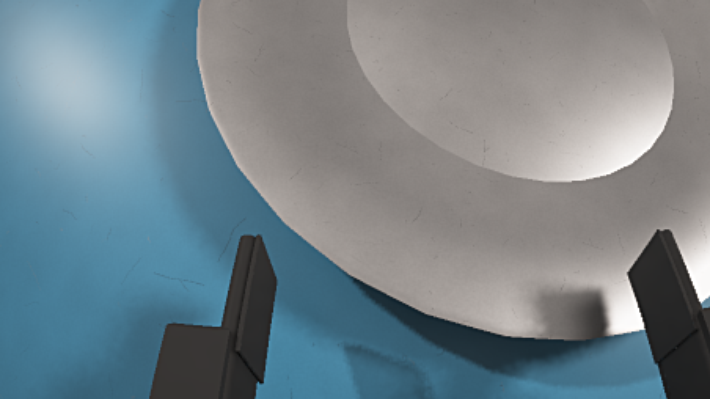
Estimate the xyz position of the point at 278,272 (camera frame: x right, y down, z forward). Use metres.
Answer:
(-0.025, 0.023, 0.143)

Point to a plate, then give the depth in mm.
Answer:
[494,102], 158 mm

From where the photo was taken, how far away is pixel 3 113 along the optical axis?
0.166 meters

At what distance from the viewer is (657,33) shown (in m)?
0.172

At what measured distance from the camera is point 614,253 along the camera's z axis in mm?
129

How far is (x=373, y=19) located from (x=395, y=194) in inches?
3.08

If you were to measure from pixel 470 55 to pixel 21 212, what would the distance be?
0.192 metres

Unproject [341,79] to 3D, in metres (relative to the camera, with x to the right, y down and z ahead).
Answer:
(-0.005, -0.043, 0.159)

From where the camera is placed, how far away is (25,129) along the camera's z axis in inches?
6.42

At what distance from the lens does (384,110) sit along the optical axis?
0.156m

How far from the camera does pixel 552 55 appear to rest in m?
0.166

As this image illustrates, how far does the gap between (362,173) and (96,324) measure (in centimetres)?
10.6

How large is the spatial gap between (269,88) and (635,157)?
0.138m

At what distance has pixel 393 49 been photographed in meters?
0.166

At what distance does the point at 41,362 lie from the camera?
13.2 centimetres
